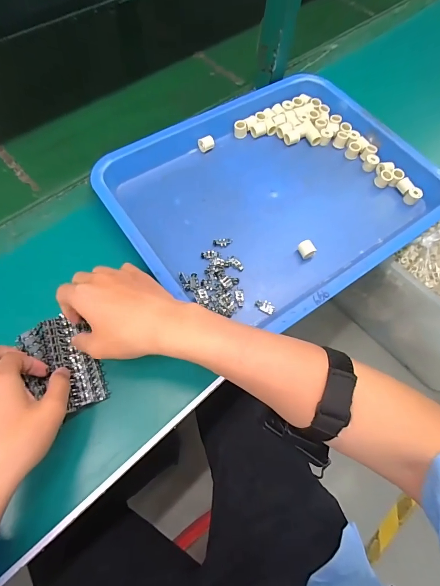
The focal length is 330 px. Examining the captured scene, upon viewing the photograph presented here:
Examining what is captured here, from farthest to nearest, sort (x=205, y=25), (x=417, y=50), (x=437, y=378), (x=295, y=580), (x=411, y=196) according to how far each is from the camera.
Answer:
(x=437, y=378)
(x=417, y=50)
(x=205, y=25)
(x=411, y=196)
(x=295, y=580)

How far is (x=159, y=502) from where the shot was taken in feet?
2.93

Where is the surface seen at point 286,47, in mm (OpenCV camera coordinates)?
(105, -391, 528)

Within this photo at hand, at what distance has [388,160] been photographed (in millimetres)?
527

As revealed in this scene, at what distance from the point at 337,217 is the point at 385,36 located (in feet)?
2.08

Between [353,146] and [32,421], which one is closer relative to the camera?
[32,421]

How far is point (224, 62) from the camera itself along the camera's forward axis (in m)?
0.65

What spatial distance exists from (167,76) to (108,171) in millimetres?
297

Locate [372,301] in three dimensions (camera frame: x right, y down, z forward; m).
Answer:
(0.499, 0.029, 1.089)

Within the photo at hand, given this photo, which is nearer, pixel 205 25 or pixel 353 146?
pixel 353 146

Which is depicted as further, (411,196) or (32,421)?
(411,196)

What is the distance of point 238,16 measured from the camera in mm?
727

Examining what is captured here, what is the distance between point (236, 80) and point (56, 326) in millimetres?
551

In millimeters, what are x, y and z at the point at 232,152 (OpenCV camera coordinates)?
(20, -225, 533)

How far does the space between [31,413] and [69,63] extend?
2.435ft

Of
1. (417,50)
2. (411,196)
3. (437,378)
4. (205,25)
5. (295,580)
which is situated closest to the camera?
(295,580)

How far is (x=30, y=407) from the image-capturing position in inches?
11.45

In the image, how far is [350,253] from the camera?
0.46m

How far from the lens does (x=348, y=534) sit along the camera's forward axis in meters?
0.48

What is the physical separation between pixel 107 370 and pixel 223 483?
27.4 cm

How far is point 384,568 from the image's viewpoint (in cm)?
60.7

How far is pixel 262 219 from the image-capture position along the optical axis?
1.554 ft

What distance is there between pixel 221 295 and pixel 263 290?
0.181ft
